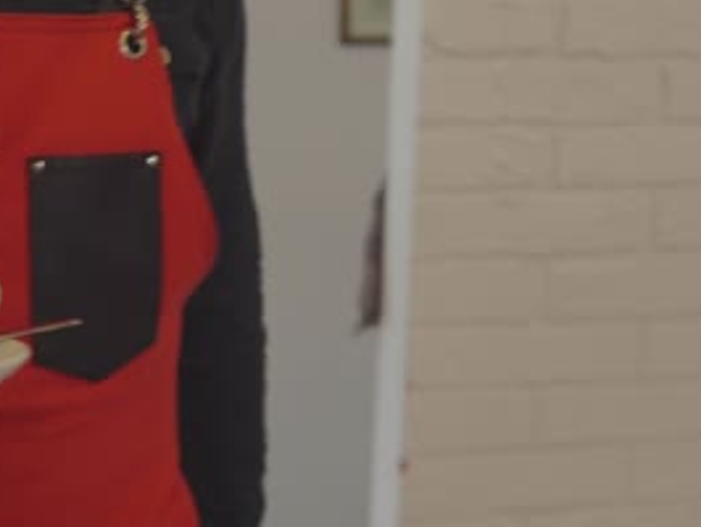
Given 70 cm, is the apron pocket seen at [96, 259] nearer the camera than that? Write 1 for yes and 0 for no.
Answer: 0
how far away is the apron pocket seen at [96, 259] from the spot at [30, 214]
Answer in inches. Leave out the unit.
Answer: 2.6
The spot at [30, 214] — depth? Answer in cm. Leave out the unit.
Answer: 153.8
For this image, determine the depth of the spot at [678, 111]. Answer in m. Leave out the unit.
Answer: 2.055
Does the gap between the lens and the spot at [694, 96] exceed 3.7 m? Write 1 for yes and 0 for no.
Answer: 0
